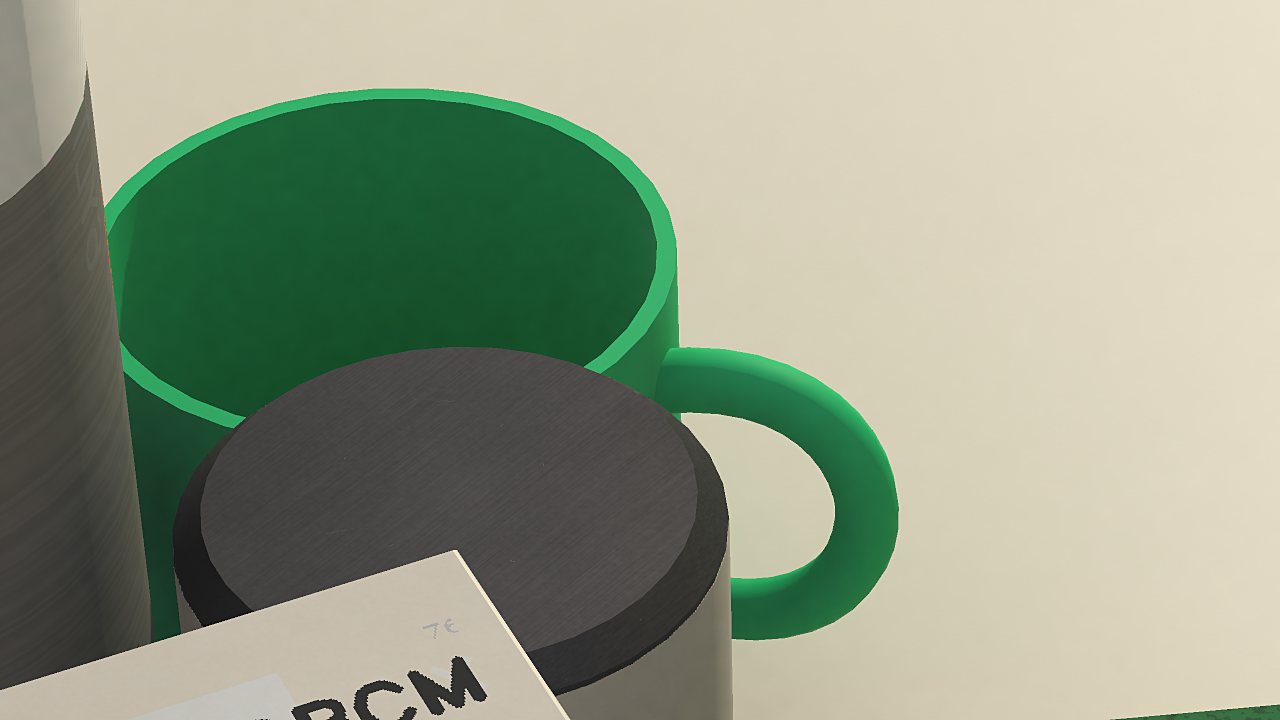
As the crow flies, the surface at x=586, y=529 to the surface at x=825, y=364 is 211 millimeters.
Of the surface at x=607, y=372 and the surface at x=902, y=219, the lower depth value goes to the surface at x=607, y=372.
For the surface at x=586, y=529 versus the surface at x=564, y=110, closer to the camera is the surface at x=586, y=529.
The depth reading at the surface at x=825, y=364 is 819 millimeters.
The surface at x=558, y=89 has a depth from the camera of 888 millimeters.
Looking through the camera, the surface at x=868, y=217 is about 853 millimeters away.
